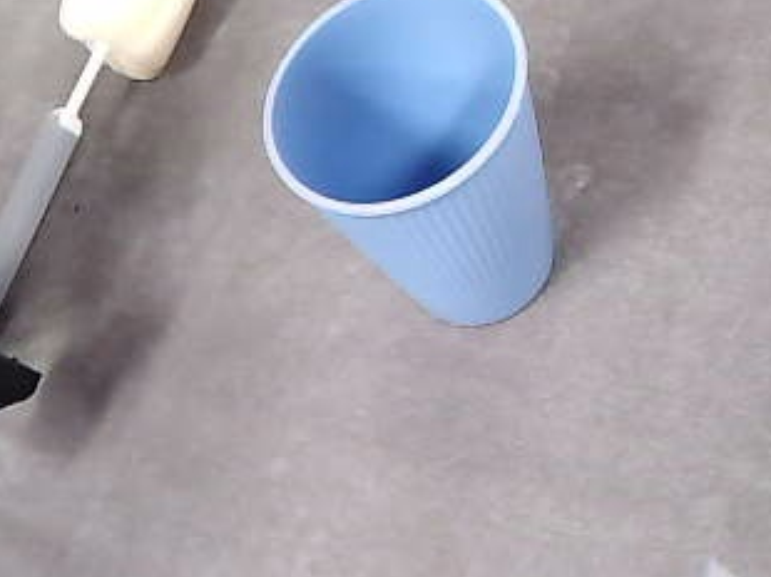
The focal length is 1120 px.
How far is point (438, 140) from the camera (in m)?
0.409
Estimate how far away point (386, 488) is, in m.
0.404
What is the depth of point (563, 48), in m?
0.445
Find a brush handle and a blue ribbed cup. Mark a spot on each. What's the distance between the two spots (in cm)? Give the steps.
Brush handle: at (21, 217), depth ≈ 50.3 cm
Blue ribbed cup: at (396, 123), depth ≈ 39.7 cm
Offset across the image ≈ 16.3 cm
Depth offset = 50.3 - 39.7 = 10.6 cm
Straight-line distance = √(offset across the image² + depth offset²) = √(16.3² + 10.6²) = 19.4 cm
